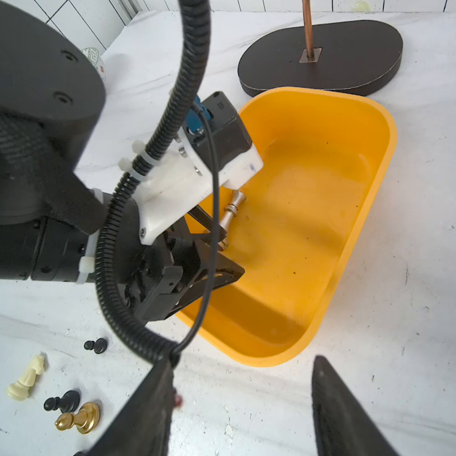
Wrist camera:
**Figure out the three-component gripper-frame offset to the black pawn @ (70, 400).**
left by 0.181 meters; down by 0.207 meters; forward by 0.118 meters

